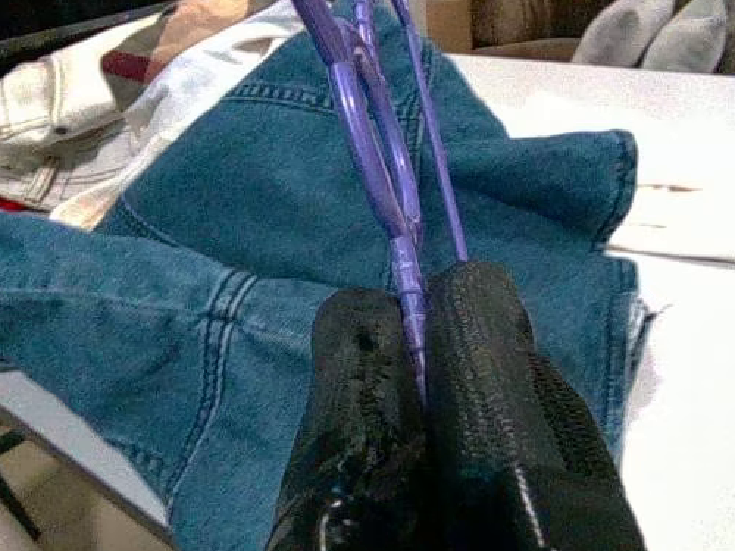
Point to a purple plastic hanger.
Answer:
[359,130]

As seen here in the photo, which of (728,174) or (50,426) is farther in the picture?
(728,174)

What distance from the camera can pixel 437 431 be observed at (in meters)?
0.066

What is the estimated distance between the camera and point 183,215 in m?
0.330

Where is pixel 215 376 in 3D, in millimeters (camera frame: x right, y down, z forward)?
(-62, 42, 249)

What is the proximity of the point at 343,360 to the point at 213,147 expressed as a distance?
0.921ft

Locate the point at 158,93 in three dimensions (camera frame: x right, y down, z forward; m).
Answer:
(-0.131, -0.115, 0.374)

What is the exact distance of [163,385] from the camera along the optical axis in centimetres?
25.8

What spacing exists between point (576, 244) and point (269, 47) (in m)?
0.227

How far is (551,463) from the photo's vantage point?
58 millimetres

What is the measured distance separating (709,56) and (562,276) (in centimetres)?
89.5

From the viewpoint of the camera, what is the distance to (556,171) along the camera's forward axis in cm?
33.7

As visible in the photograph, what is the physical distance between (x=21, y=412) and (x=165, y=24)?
0.243m

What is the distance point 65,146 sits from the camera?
0.426 m

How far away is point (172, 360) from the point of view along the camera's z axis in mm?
256

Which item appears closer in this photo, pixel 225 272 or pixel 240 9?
pixel 225 272

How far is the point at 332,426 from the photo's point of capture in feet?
0.208

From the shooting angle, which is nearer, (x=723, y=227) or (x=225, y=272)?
(x=225, y=272)
